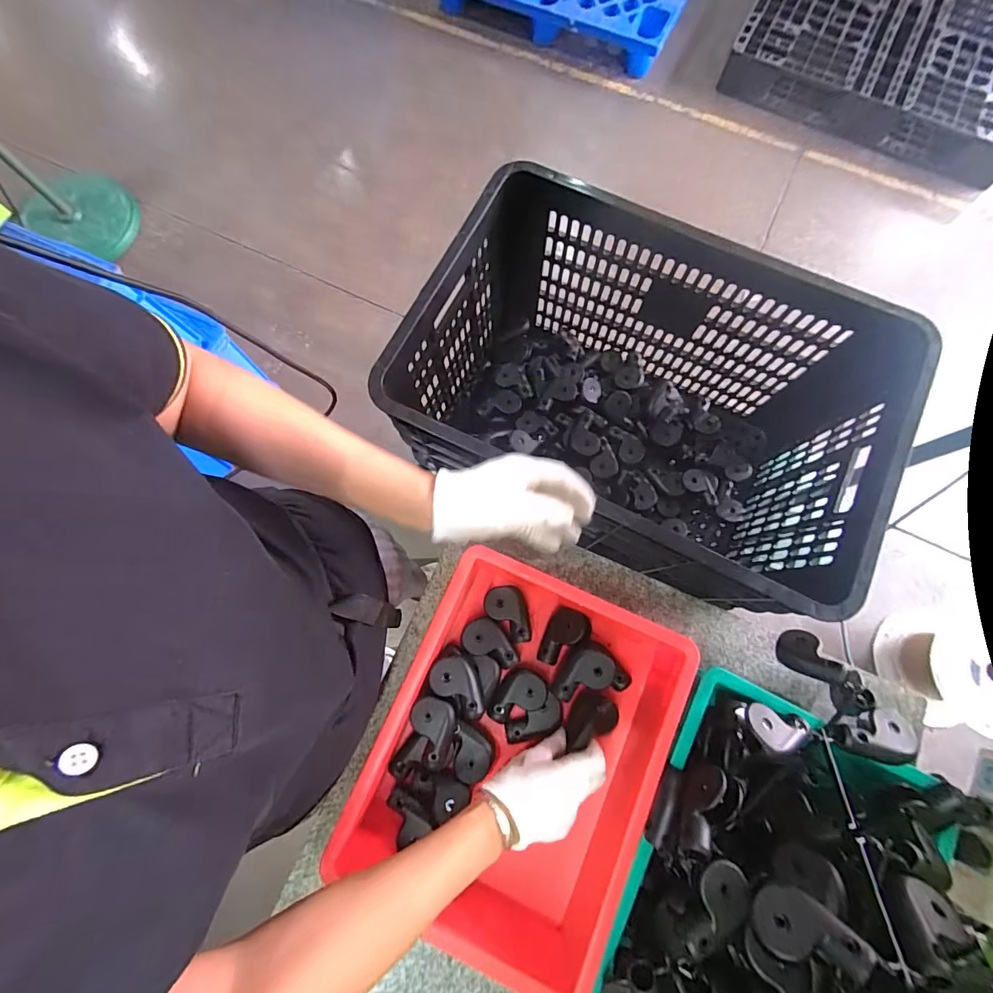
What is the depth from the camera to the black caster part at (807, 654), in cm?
48.9
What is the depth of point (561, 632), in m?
0.519
